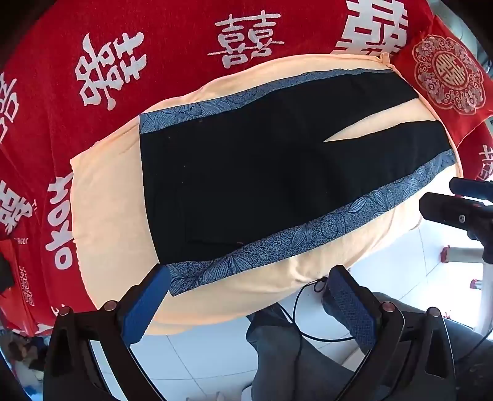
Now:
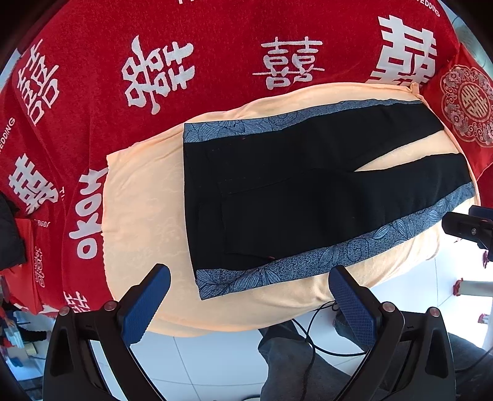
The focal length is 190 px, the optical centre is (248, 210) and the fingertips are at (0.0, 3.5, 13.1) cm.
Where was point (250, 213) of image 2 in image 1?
[211, 198]
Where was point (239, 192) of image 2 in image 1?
[198, 177]
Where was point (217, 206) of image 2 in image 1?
[176, 195]
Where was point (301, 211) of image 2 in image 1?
[267, 190]
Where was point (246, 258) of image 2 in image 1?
[214, 247]
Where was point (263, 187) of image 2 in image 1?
[223, 169]
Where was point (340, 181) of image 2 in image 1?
[307, 154]
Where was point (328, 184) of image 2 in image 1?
[295, 158]
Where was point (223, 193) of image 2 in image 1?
[181, 181]
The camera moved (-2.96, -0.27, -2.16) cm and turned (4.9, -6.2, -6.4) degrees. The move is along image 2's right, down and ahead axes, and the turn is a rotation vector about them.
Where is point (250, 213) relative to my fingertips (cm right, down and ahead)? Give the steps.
Match in image 1: (211, 198)
Lens distortion: small
With the camera's turn undone = (211, 198) rotated by (-4.9, 6.2, 6.4) degrees = (233, 211)
Parallax in x = 233 - 250 = -17 px
Pixels from centre = 233 - 248 = -15 px
Depth = (focal length * move right - pixels from centre * move ahead) / parallax = (190 * (-2.96) - (-15) * (-2.16)) / (-17) = (-562.4 - 32.4) / (-17) = -594.8 / (-17) = 35.0 cm
Right of the camera = (x - centre x) * depth / focal length = (250 - 248) * 35.0 / 190 = 0.4 cm
Down from the camera = (y - centre y) * depth / focal length = (213 - 210) * 35.0 / 190 = 0.6 cm
From the fingertips = (right, down, depth) - fingertips = (0.4, 0.6, 35.0) - (0.0, 3.5, 13.1) = (0.4, -2.9, 21.9) cm
Between the fingers? no
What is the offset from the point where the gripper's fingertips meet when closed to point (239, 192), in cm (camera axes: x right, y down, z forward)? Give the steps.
Match in image 1: (198, 177)
Lens distortion: too large to triangulate
Depth by eye: about 35.9 cm
Right of the camera = (x - centre x) * depth / focal length = (239 - 248) * 35.9 / 190 = -1.7 cm
Down from the camera = (y - centre y) * depth / focal length = (192 - 210) * 35.9 / 190 = -3.4 cm
From the fingertips = (right, down, depth) - fingertips = (-1.7, -3.4, 35.9) - (0.0, 3.5, 13.1) = (-1.7, -6.9, 22.8) cm
Between the fingers? no
